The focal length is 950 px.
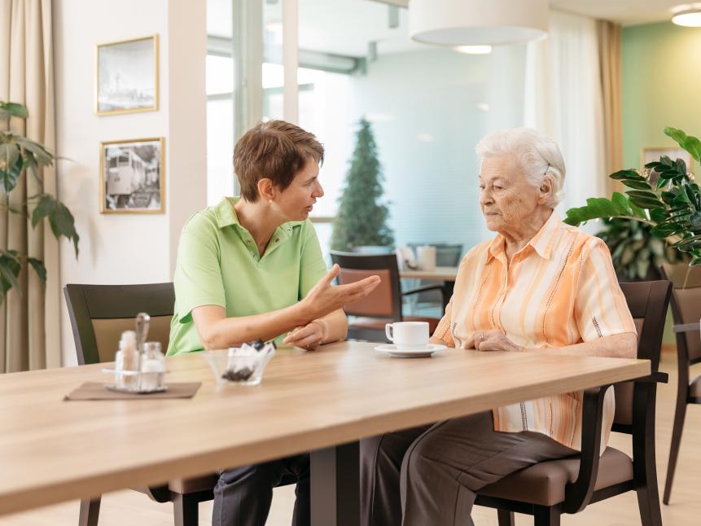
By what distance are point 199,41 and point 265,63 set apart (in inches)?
25.4

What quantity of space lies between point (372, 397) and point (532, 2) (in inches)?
144

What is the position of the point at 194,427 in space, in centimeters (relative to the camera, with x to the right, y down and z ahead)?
(-20, 21, 123)

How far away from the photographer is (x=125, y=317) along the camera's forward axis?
249 centimetres

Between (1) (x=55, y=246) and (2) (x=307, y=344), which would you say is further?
(1) (x=55, y=246)

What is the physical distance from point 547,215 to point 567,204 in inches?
209

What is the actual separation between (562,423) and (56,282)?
3.51 m

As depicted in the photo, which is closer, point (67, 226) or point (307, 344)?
point (307, 344)

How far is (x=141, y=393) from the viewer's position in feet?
4.90

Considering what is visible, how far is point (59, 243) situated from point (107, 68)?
3.13 ft

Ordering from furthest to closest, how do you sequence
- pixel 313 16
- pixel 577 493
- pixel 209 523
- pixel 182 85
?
pixel 313 16
pixel 182 85
pixel 209 523
pixel 577 493

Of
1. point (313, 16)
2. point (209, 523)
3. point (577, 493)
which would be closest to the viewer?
point (577, 493)

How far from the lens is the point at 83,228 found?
194 inches

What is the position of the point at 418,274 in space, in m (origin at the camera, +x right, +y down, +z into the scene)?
(0.45, 0.08, 6.22)

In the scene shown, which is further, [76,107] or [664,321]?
[76,107]

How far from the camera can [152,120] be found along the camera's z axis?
4.57m

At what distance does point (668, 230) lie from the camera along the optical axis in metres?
2.26

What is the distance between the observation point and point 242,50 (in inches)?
200

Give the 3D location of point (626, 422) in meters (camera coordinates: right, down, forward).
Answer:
(0.68, 0.40, 2.34)

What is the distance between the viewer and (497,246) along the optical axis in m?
2.45

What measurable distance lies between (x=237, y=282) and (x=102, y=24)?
9.51 feet

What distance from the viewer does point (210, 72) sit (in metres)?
4.97

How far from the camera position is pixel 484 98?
7.65 m
